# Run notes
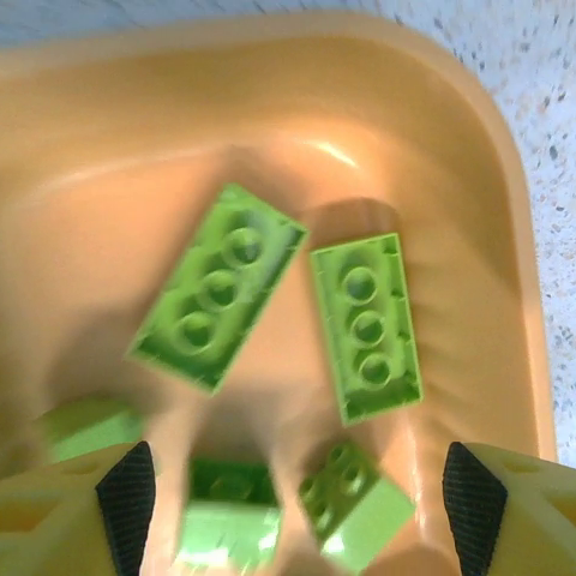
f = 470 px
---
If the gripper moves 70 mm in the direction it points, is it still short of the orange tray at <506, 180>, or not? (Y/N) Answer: N
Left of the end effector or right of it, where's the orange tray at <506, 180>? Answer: Right
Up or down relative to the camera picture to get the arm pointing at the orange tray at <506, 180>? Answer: Up
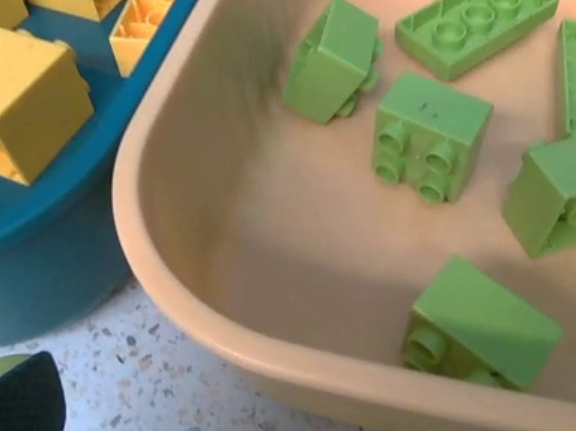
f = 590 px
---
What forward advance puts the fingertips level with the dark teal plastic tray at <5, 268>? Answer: 33 mm
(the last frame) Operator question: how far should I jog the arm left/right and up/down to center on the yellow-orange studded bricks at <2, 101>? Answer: Left by 105 mm, up by 10 mm
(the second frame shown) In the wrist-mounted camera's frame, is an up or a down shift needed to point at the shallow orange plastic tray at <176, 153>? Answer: Up
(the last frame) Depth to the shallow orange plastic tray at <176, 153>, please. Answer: 147 mm
